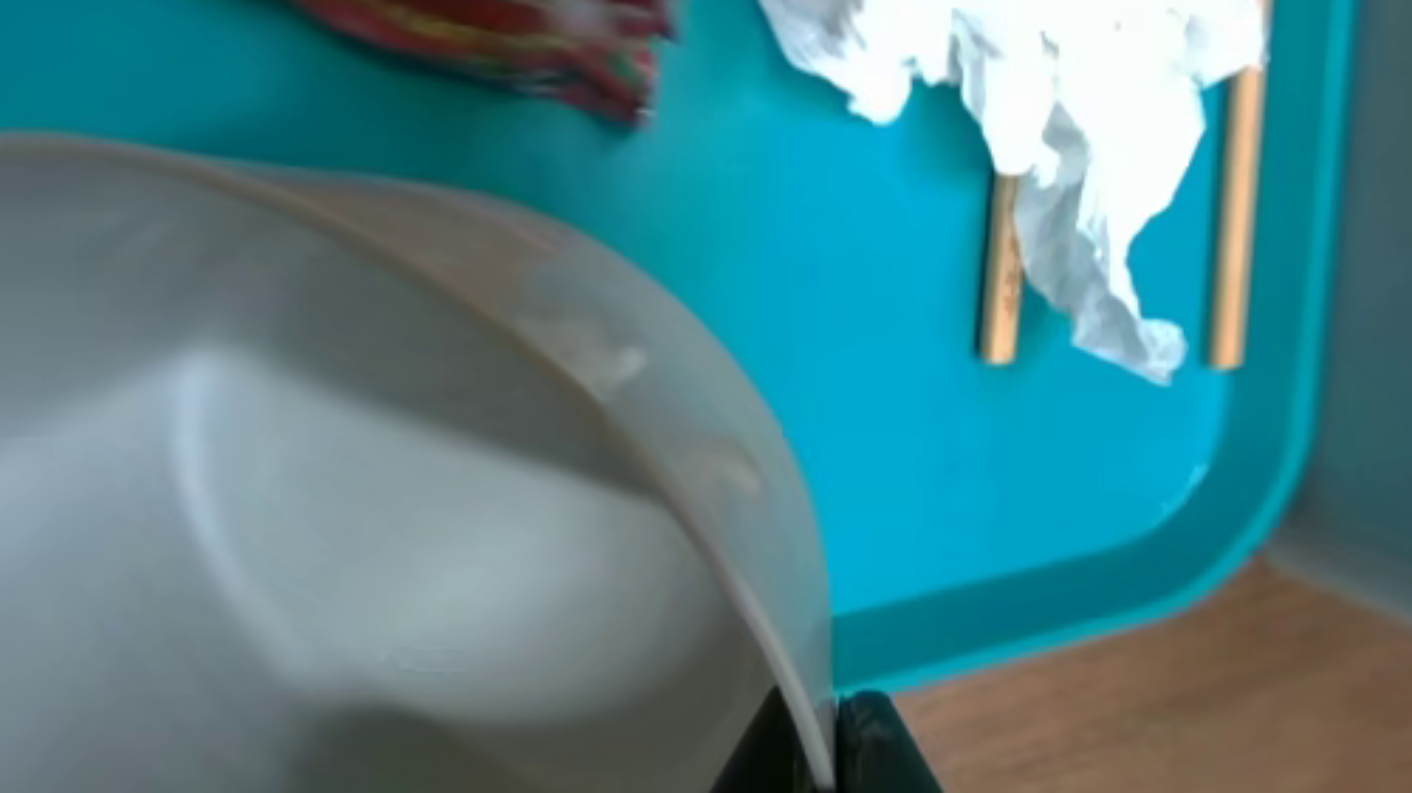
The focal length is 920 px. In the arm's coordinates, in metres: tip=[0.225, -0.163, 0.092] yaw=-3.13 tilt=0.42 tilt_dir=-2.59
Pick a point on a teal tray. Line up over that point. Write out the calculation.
Teal tray: at (1049, 492)
Spot straight below the gripper: (648, 454)
Error right in the picture ≈ 0.097 m
Error up in the picture ≈ -0.019 m
Picture right, in the arm's axes = (cos(yaw), sin(yaw)) = (cos(-3.13), sin(-3.13)) = (-1.000, -0.012)
Picture up, in the arm's axes = (-sin(yaw), cos(yaw)) = (0.012, -1.000)
Move = error right × picture right + error up × picture up = 0.097 × (-1.000, -0.012) + (-0.019) × (0.012, -1.000) = (-0.097, 0.018) m
New position = tip + move = (0.225, -0.163) + (-0.097, 0.018) = (0.128, -0.145) m
Length of the move = √((-0.097)² + 0.018²) = 0.099 m
Lined up already (within 0.02 m)? 0.099 ≥ 0.02, so no
